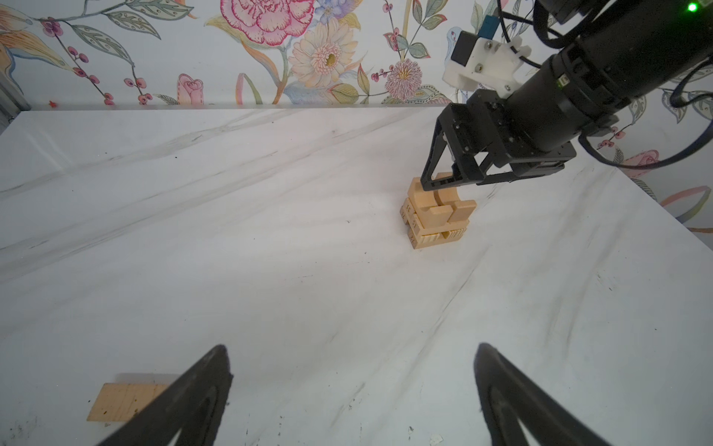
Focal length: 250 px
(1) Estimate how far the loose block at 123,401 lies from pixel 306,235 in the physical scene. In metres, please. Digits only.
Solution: 0.221
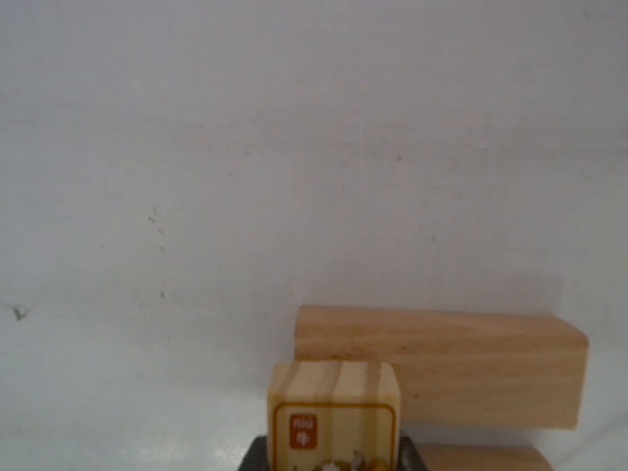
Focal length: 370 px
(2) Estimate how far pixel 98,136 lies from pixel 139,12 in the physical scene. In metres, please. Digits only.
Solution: 0.032
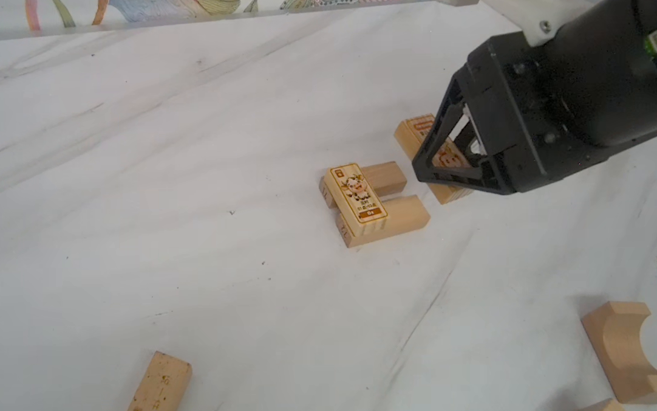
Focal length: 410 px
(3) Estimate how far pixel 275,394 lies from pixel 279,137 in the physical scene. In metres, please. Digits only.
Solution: 0.228
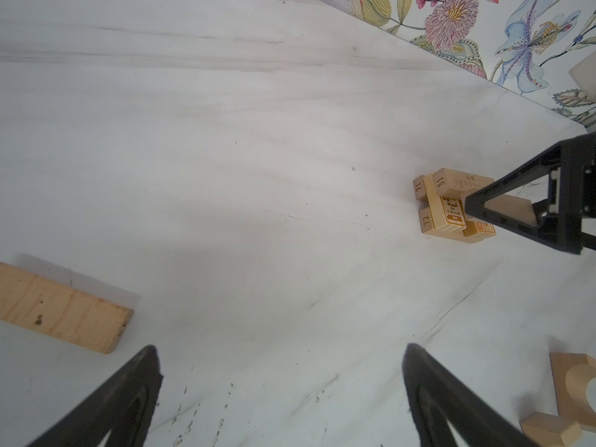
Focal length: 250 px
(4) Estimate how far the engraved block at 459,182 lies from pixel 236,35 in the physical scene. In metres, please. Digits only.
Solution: 0.294
